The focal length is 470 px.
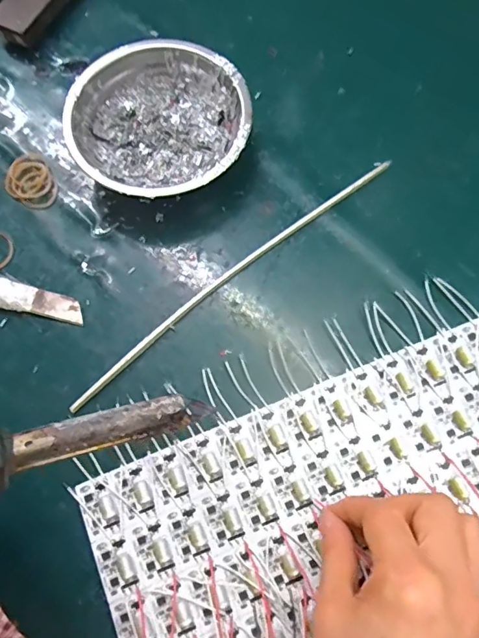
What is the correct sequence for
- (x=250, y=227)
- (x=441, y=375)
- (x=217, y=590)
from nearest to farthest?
(x=217, y=590) → (x=441, y=375) → (x=250, y=227)

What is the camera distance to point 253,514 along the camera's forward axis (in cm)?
28.9

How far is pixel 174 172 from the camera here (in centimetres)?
35.0

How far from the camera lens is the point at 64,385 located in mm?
313

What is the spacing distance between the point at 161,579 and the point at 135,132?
31.0cm

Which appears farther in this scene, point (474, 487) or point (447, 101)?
point (447, 101)

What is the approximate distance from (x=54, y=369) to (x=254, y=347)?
0.441 feet

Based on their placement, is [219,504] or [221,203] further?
[221,203]

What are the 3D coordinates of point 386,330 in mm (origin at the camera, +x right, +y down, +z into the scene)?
(99, 8, 319)

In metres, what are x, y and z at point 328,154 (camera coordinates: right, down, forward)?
(0.067, -0.125, 0.359)

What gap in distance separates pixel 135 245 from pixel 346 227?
15.3cm

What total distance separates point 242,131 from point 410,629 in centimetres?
29.4

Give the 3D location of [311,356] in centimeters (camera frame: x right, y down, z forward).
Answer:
(4.8, 2.5, 31.6)

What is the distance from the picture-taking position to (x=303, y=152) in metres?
0.362

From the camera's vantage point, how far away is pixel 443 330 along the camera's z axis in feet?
1.046

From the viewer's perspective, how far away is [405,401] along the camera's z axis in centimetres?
30.7

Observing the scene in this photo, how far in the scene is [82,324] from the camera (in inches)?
12.85

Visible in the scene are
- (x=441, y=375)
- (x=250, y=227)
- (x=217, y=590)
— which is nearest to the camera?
(x=217, y=590)

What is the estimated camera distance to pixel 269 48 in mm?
381

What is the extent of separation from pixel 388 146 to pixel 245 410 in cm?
22.4

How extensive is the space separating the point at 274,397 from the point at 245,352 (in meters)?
0.035

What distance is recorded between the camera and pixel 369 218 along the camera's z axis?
1.132ft
